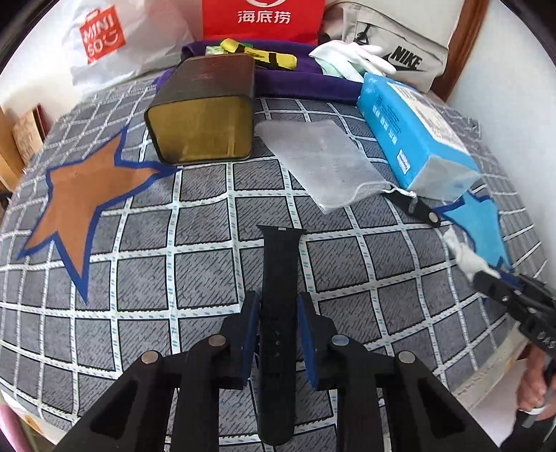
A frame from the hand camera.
Estimate how far from the lens the black watch strap @ (281, 281) is.
1. 7 centimetres 2. 13 centimetres
2. 13 centimetres
How far is the black watch strap @ (281, 281) away from the spot at pixel (94, 211)?
1. 11 centimetres 2. 5 centimetres 3. 8 centimetres 4. 16 centimetres
4. 16 centimetres
depth of the spot at pixel (453, 275)
1. 14 centimetres 2. 22 centimetres 3. 10 centimetres
1. 14 centimetres
Please compute the straight-line distance between the spot at pixel (236, 402) and the spot at pixel (354, 140).
1. 46 centimetres 2. 88 centimetres 3. 13 centimetres 4. 24 centimetres
4. 24 centimetres
In the actual world, the spot at pixel (263, 343) is how far from the spot at pixel (453, 275)?
1. 17 centimetres 2. 26 centimetres
1. 17 centimetres
Quick sanity check: the spot at pixel (236, 402) more than 4 centimetres out from the camera?
1. No 2. Yes
2. Yes
How much is the distance from the spot at pixel (451, 285) to the spot at pixel (259, 175)?
1. 19 centimetres 2. 9 centimetres
1. 19 centimetres
